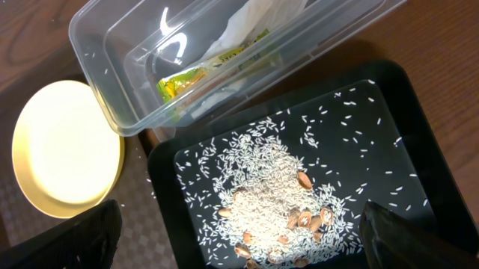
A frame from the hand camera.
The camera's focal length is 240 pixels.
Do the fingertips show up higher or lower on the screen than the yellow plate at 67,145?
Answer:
lower
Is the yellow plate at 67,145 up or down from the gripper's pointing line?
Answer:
down
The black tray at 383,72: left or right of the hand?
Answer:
right
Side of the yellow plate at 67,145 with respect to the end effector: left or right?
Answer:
left
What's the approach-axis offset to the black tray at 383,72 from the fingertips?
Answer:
about 15.8 centimetres
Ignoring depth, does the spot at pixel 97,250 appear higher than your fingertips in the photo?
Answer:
no
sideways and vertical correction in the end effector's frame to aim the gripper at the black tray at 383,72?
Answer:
right: 13.6 centimetres, up: 3.0 centimetres
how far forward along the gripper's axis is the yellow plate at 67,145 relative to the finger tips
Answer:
about 23.3 centimetres
